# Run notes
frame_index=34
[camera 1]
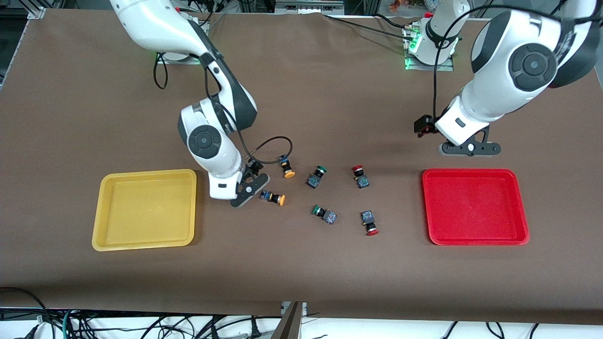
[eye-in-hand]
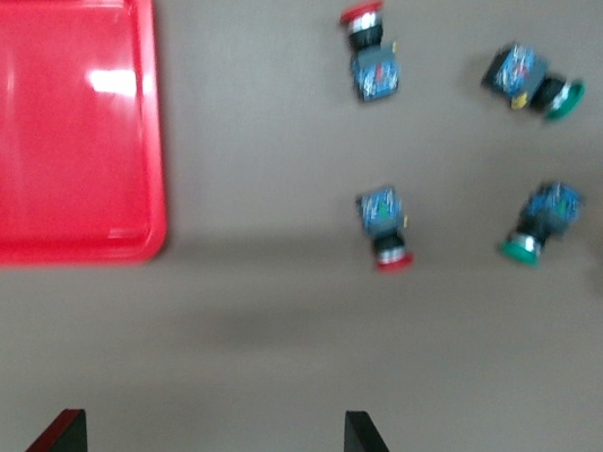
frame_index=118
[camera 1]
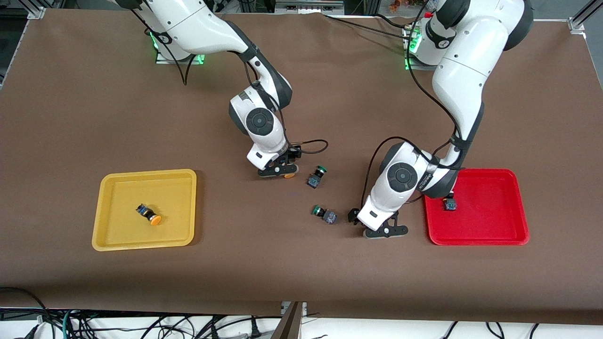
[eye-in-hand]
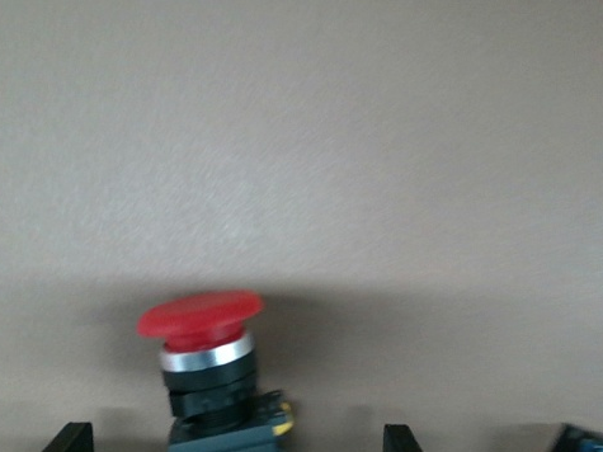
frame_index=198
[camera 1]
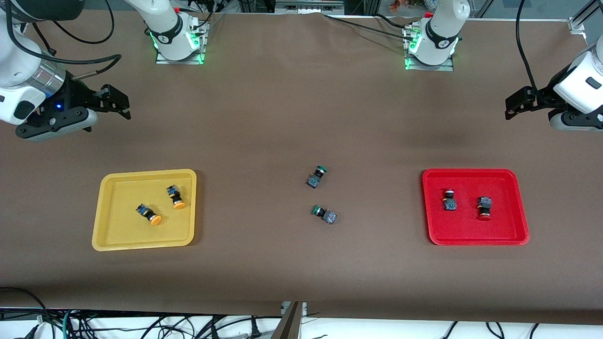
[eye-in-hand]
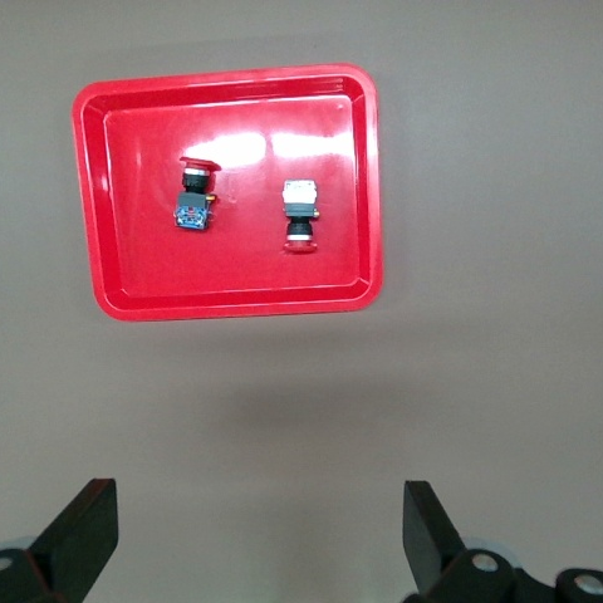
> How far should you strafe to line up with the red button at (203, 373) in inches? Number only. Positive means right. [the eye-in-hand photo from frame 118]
-0.3
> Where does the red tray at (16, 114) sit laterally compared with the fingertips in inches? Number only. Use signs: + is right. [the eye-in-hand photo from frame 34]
-8.1
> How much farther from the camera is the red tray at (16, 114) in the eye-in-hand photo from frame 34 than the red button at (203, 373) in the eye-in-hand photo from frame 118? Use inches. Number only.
10.7
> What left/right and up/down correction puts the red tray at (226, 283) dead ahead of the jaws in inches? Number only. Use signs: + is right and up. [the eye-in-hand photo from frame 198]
[-2.7, 2.1]
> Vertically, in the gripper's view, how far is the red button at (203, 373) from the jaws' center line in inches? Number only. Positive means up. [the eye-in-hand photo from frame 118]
1.1
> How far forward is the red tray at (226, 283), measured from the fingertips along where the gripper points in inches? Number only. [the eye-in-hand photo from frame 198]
16.6
